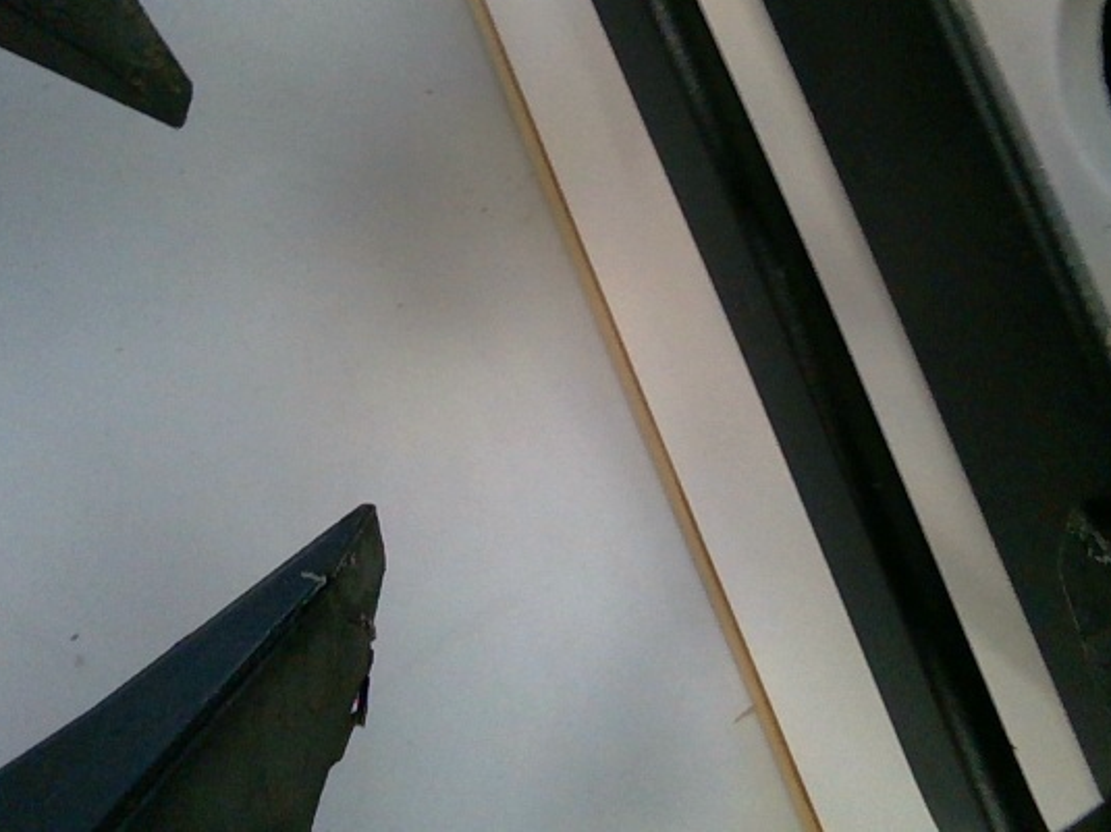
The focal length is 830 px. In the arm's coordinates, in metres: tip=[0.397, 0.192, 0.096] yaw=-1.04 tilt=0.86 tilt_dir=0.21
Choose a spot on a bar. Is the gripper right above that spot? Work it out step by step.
Bar: pixel (765, 314)
Spot straight below the gripper: (480, 558)
Error right in the picture: about 0.001 m
Error up in the picture: about 0.024 m
Picture right, in the arm's axes = (cos(yaw), sin(yaw)) = (cos(-1.04), sin(-1.04)) = (0.506, -0.862)
Picture up, in the arm's axes = (-sin(yaw), cos(yaw)) = (0.862, 0.506)
Move = error right * picture right + error up * picture up = 0.001 * (0.506, -0.862) + 0.024 * (0.862, 0.506) = (0.021, 0.011) m
New position = tip + move = (0.397, 0.192) + (0.021, 0.011) = (0.418, 0.203) m
Length of the move = sqrt(0.021^2 + 0.011^2) = 0.024 m
Lined up (within 0.02 m)? 0.024 >= 0.02, so no
